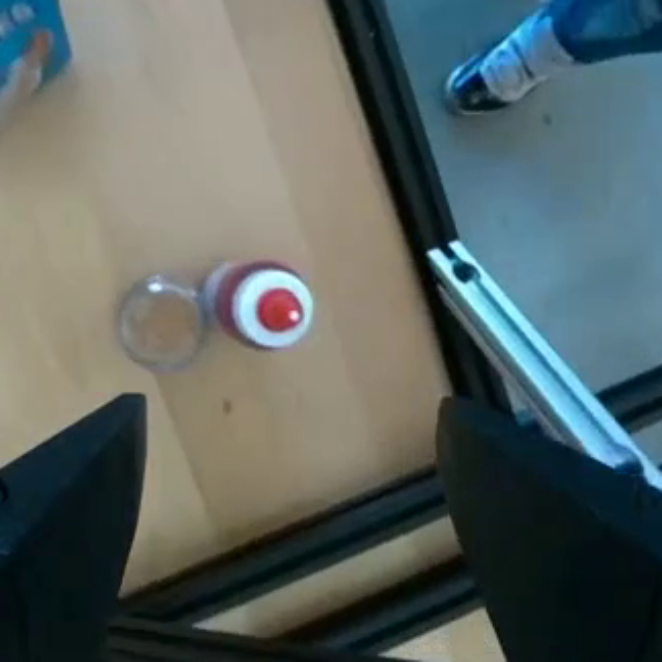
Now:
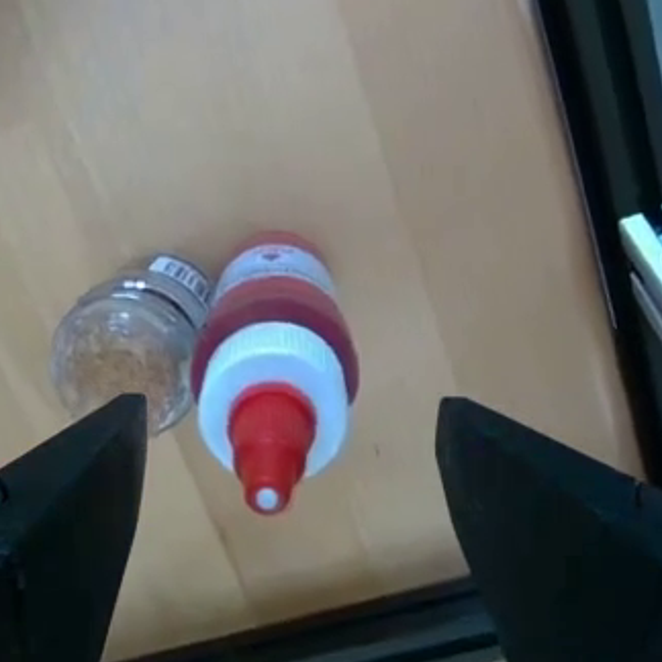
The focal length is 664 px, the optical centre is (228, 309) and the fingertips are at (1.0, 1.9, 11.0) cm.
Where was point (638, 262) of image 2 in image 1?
[440, 275]
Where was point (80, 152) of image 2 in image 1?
[107, 208]
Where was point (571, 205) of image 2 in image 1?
[399, 246]
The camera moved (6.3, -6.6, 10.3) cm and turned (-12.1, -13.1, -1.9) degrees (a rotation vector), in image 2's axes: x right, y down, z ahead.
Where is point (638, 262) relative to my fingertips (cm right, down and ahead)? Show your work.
Match in image 1: (440, 275)
Lens distortion: small
With the camera's turn undone = (440, 275) rotated by (12.1, 13.1, 1.9) degrees = (640, 129)
Shift in y = 129 - 262 = -133 px
Pixels from centre = 129 - 309 = -180 px
Depth = (focal length * move down - pixels from centre * move ahead) / shift = (664 * (-6.6) - (-180) * 10.3) / (-133) = (-4382.4 - (-1854)) / (-133) = -2528.4 / (-133) = 19.0 cm
Right of the camera ~ 11.9 cm
Down from the camera ~ -1.3 cm
From the fingertips = (right, down, depth) - fingertips = (11.9, -1.3, 19.0) - (1.0, 1.9, 11.0) = (10.9, -3.2, 8.0) cm
If I closed now, would that point be between the fingertips? no
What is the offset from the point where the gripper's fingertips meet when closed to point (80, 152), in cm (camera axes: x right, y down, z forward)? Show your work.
Match in image 1: (107, 208)
Lens distortion: small
With the camera's turn undone = (107, 208) rotated by (12.1, 13.1, 1.9) degrees = (264, 58)
Shift in x = 264 - 80 = 184 px
Pixels from centre = 264 - 228 = 36 px
Depth = (focal length * move right - pixels from centre * move ahead) / shift = (664 * 6.3 - 36 * 10.3) / 184 = (4183.2 - 370.8) / 184 = 3812.4 / 184 = 20.7 cm
Right of the camera = (x - centre x) * depth / focal length = (80 - 228) * 20.7 / 664 = -4.6 cm
Down from the camera = (y - centre y) * depth / focal length = (152 - 309) * 20.7 / 664 = -4.9 cm
From the fingertips = (right, down, depth) - fingertips = (-4.6, -4.9, 20.7) - (1.0, 1.9, 11.0) = (-5.6, -6.8, 9.7) cm
If I closed now, would that point be between the fingertips? no
